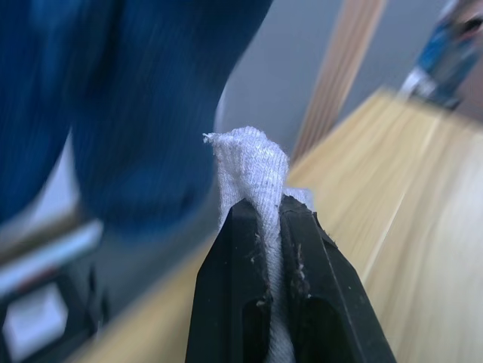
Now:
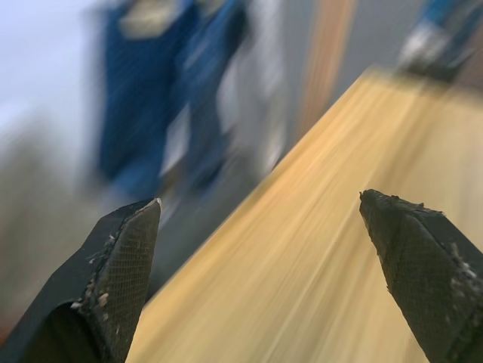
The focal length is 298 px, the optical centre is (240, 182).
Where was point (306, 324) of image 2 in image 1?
out of view
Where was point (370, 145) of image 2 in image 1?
[385, 174]
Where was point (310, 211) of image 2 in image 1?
hidden
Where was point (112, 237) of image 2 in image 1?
on the gripper
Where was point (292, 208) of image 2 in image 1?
hidden
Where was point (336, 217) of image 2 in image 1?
hidden
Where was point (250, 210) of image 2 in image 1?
hidden
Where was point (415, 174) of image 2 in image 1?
[443, 218]
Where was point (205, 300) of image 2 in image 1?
out of view
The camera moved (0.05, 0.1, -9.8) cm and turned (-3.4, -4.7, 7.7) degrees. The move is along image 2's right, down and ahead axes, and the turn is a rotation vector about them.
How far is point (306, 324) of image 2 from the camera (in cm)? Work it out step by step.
In image 1: out of view, so can't triangulate
Depth ~ 23.3 cm
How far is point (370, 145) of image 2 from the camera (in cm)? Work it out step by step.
In image 1: (385, 174)
Lens distortion: small
With the camera's turn undone = (385, 174) rotated by (3.4, 4.7, -7.7) degrees = (414, 133)
Parallax in x = 414 - 370 = 44 px
Pixels from centre = 414 - 240 = 174 px
Depth = (focal length * move right - pixels from centre * move ahead) / parallax = (298 * 0.05 - 174 * (-9.8)) / 44 = (14.9 - (-1705.2)) / 44 = 1720.1 / 44 = 39.1 cm
